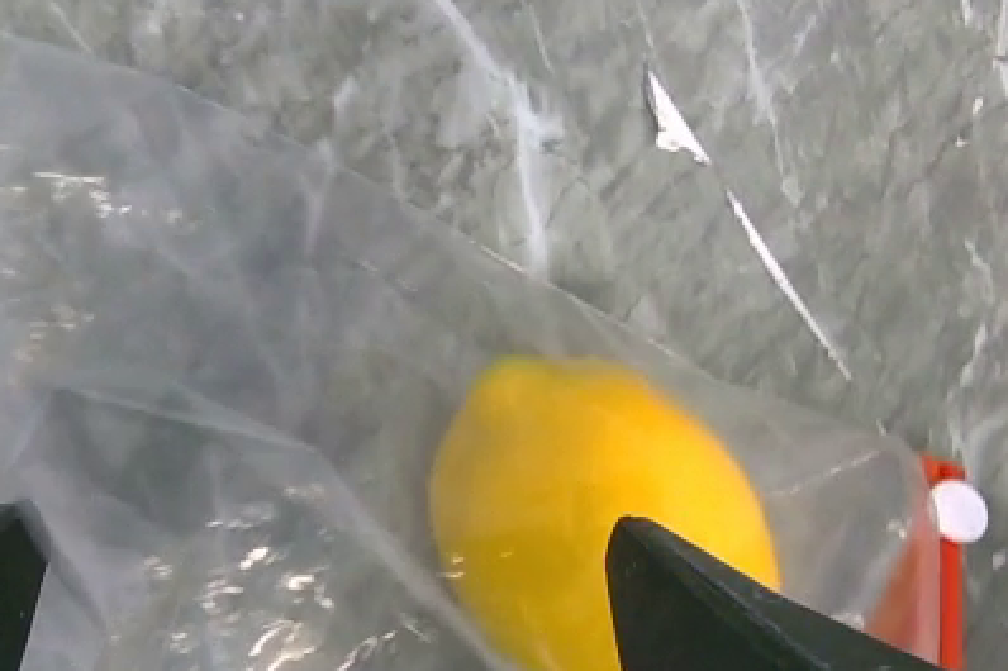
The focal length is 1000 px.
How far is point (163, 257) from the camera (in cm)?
22.1
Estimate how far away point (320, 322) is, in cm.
23.1
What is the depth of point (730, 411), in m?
0.260
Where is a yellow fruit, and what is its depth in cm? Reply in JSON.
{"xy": [558, 449], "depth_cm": 20.1}
